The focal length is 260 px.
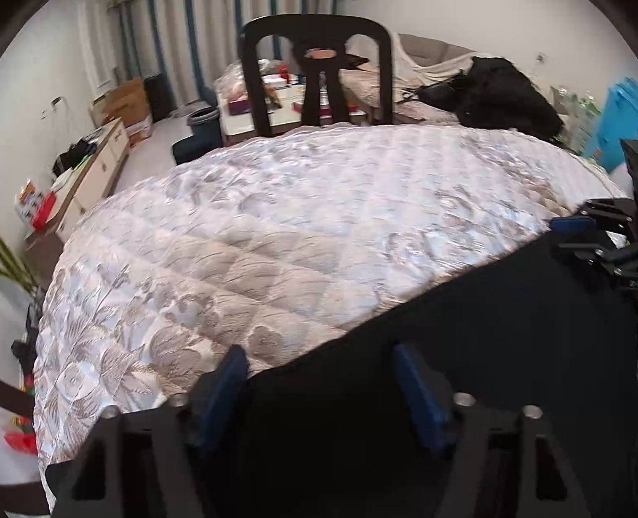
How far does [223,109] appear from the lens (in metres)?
1.143

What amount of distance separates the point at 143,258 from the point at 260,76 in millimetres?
506

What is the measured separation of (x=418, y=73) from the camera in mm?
1683

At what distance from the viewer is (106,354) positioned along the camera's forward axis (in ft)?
0.357

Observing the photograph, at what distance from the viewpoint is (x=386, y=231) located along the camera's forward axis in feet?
0.558

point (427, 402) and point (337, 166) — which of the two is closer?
point (427, 402)

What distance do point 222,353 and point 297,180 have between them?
14.4 centimetres

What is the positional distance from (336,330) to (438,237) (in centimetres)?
10.0

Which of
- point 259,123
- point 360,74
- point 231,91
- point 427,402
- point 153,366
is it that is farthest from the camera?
point 360,74

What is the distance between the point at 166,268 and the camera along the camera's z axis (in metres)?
0.149

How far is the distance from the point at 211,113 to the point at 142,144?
4.155 feet

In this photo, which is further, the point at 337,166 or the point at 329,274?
the point at 337,166

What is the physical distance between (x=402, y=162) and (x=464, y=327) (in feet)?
0.565

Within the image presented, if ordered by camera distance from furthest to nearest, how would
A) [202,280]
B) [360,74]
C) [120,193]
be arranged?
[360,74] → [120,193] → [202,280]

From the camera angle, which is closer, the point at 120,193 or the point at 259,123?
the point at 120,193

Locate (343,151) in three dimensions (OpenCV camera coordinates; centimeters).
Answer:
(2.4, -10.6, 23.8)

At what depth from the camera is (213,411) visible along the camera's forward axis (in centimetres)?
6.2

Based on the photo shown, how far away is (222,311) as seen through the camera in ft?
0.434

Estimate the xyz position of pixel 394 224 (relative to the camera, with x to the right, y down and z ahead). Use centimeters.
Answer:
(5.3, -2.5, 17.5)

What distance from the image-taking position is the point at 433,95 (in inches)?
48.93

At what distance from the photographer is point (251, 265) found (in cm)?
15.1

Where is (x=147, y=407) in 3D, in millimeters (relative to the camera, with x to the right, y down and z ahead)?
(-89, 74, 95)

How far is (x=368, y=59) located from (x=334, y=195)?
115.97 inches
